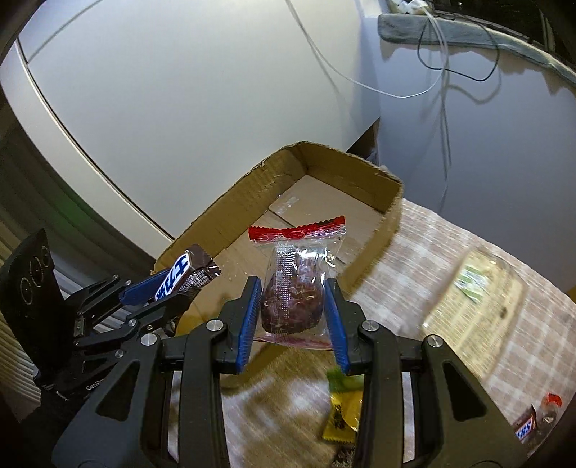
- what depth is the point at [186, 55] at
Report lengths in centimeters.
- 20.0 cm
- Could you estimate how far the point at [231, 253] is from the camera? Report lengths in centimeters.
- 28.6 cm
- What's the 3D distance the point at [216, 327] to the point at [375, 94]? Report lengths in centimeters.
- 67.0 cm
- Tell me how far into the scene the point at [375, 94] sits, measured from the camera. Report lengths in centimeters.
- 52.0 cm
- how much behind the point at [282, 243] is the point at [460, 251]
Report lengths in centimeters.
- 6.8 cm
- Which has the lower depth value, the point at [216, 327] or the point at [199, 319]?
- the point at [216, 327]
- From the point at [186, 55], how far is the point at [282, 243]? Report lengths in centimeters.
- 27.8 cm
